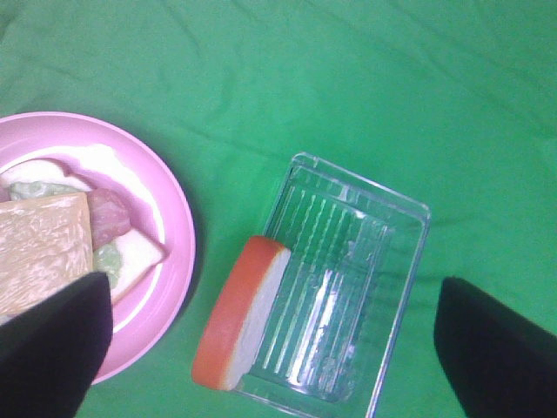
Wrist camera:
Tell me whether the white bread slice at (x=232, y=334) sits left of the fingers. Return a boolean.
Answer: true
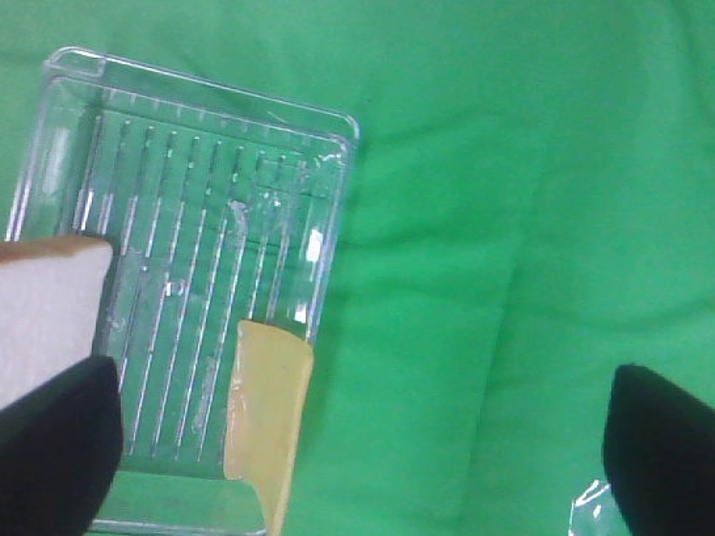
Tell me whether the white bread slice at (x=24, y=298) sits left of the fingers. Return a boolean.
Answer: true
